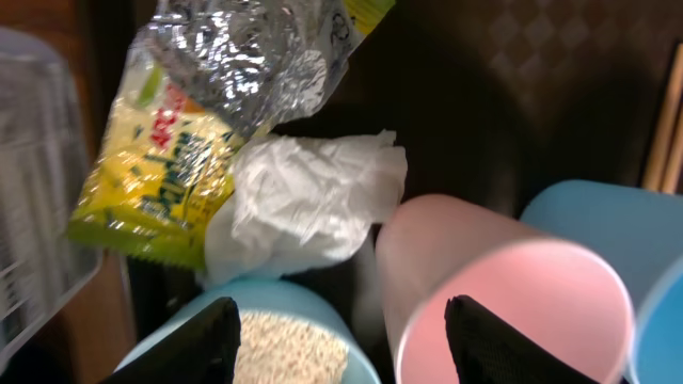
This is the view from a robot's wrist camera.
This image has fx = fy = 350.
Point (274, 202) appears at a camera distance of fifteen centimetres.
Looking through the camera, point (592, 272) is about ten centimetres away.
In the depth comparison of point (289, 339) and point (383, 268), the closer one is point (383, 268).
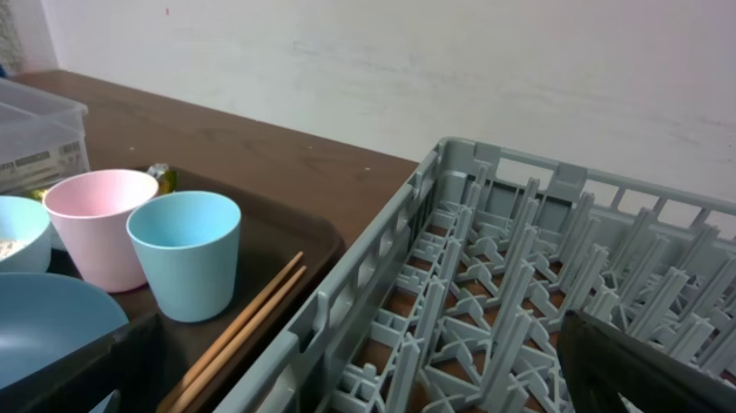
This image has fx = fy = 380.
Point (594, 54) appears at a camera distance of forty-nine centimetres.
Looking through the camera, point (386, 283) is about thirty-three centimetres away.
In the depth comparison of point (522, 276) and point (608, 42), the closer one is point (522, 276).
